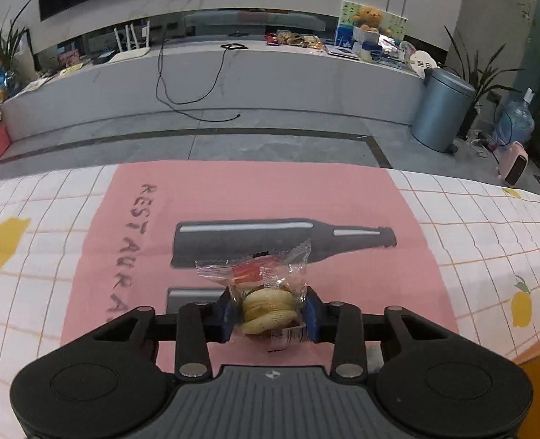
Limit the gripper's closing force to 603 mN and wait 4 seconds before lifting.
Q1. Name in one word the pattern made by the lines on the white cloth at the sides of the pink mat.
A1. Grid

Q2. How far into the scene is the spot at (451, 219), counting from the camera?
A2. Estimated at 223 mm.

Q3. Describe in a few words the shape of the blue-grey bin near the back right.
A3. Roughly cylindrical

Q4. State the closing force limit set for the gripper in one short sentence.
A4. The gripper's closing force is limited to 603 mN.

Q5. Depth estimate for the grey bin at (442, 109), please.
A5. Depth: 979 mm.

Q6. Nearer to camera: the spot at (404, 42), or the pink mat at (236, 191)?
A6. I'd say the pink mat at (236, 191).

Q7. What distance separates the spot at (487, 253) from the camera?
A7. I'd say 197 mm.

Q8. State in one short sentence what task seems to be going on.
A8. The gripper seems to be picking up or placing a small clear wrapped package over a pink mat.

